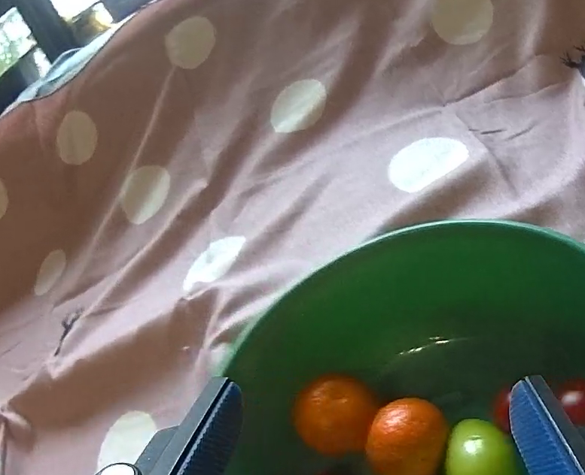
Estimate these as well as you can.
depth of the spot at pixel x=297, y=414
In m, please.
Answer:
About 0.227m.
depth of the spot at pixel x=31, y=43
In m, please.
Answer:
About 1.077m.
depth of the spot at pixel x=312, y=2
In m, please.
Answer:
About 0.496m.
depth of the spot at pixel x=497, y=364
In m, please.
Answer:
About 0.218m.
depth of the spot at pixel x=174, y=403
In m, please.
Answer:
About 0.320m.
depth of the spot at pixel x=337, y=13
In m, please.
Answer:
About 0.484m.
